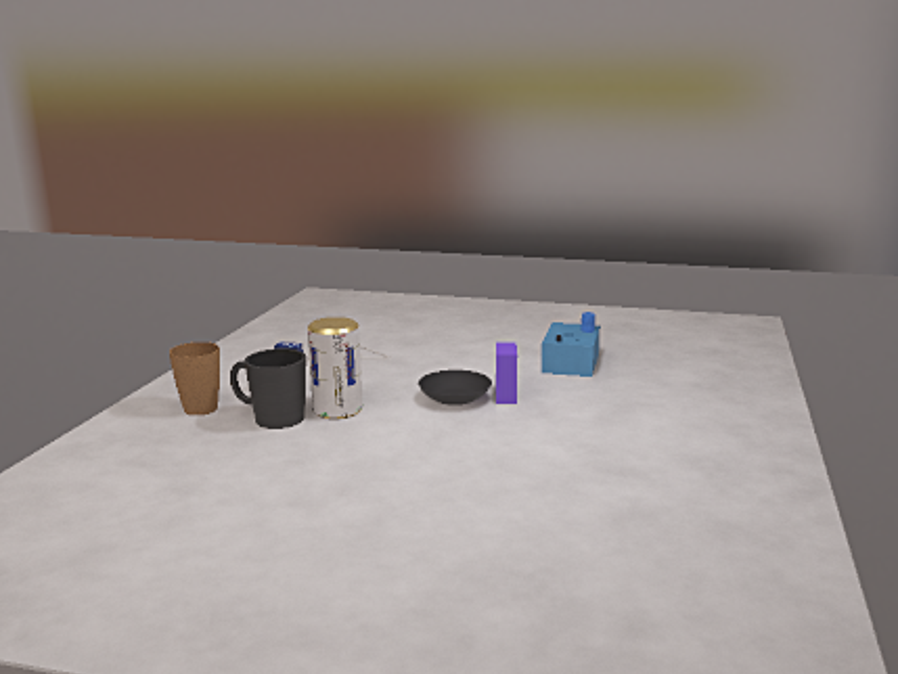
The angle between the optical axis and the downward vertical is 72 degrees.
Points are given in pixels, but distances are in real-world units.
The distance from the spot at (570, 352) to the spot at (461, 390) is 17.6 cm.
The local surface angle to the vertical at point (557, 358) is 0 degrees.
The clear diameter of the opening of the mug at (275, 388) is 6.9 cm.
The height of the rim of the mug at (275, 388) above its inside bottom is 7.8 cm.
